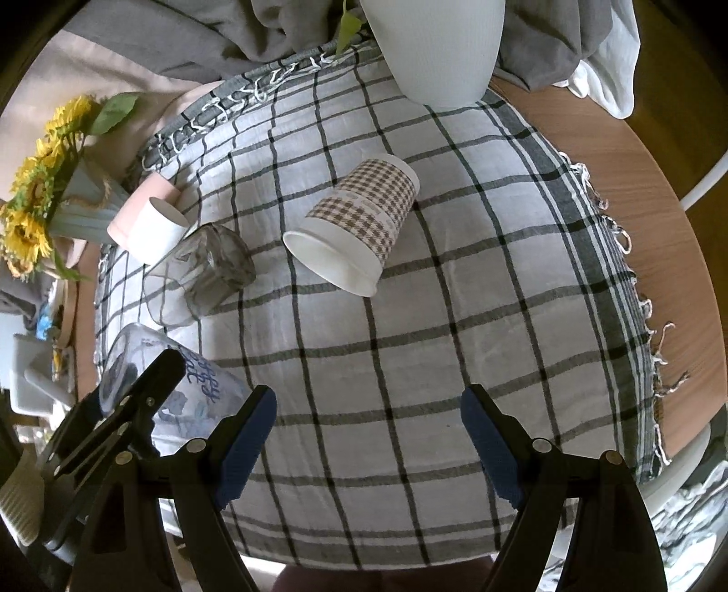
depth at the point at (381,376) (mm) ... 201
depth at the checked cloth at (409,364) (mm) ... 198
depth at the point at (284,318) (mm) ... 228
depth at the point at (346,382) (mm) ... 206
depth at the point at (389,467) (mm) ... 185
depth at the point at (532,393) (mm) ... 172
